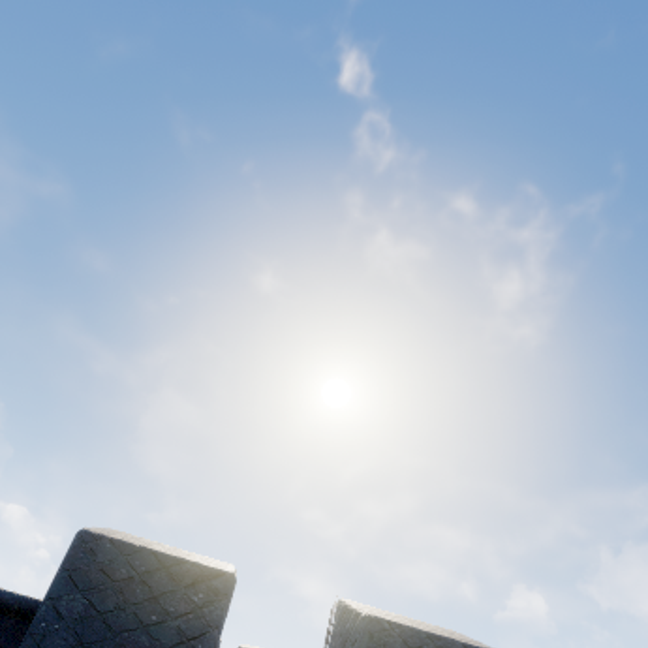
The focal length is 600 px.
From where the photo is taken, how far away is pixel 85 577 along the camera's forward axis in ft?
14.5

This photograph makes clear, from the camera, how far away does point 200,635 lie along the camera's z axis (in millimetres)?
4339

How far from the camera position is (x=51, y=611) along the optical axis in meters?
4.20

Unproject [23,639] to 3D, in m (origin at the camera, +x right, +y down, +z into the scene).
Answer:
(-2.20, 2.32, 4.06)

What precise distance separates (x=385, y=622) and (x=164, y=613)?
1.84 m

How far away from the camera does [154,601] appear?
4.43m

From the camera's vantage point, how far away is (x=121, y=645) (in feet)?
13.7

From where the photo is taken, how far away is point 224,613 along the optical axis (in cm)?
451

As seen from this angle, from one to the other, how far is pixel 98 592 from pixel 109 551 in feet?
1.11

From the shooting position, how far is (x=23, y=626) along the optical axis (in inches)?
180

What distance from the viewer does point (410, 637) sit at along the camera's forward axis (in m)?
4.76

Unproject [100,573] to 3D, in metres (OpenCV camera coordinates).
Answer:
(-1.77, 1.99, 4.47)

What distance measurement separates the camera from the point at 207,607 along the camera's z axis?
4.50 meters

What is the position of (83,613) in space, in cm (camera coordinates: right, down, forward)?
(-183, 221, 425)
